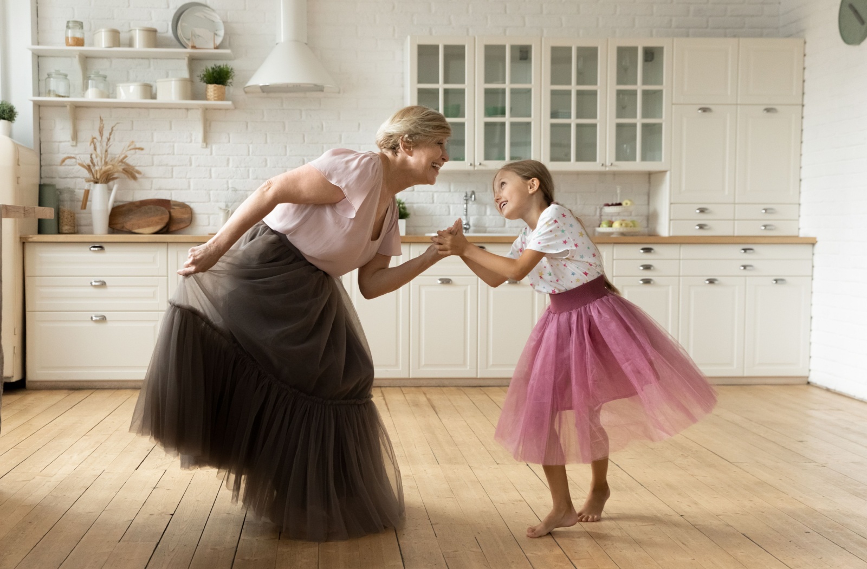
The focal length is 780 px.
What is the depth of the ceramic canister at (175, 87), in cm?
486.3
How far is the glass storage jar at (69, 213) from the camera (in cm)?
484.4
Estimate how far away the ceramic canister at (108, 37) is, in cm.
479.3
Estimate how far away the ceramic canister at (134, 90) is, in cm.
481.6
